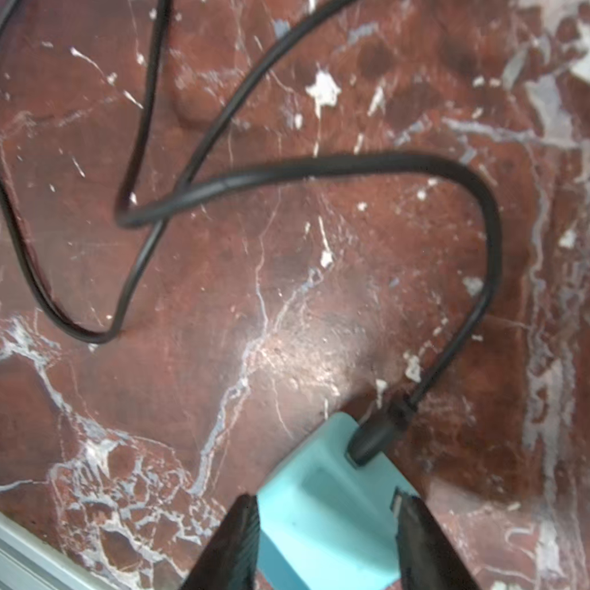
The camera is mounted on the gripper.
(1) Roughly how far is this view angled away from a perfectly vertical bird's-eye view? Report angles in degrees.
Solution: 28
